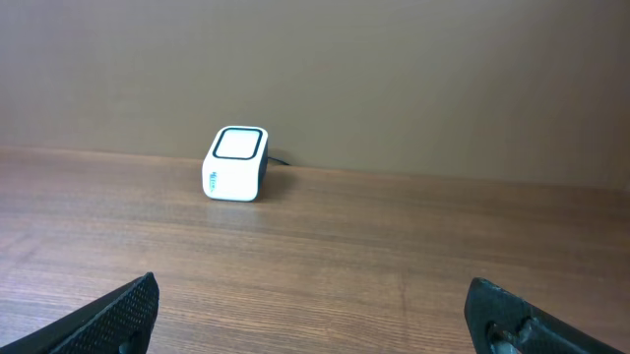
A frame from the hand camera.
More than 100 centimeters between the camera and point column 514, row 187? No
From point column 134, row 19, how far is point column 514, row 187, in centimetres? Digits only. 74.7
From this vantage point, how far off is point column 92, row 184, in centimetres? Digits only. 54.3
Compute the depth of point column 427, row 248 in camera coordinates. Give it in centimetres. Digits only. 42.0
Under 30 centimeters from the camera, point column 134, row 19? No
Work out how far point column 233, row 118 is from the camera's viewpoint. Give it in centimetres. Digits only. 61.1
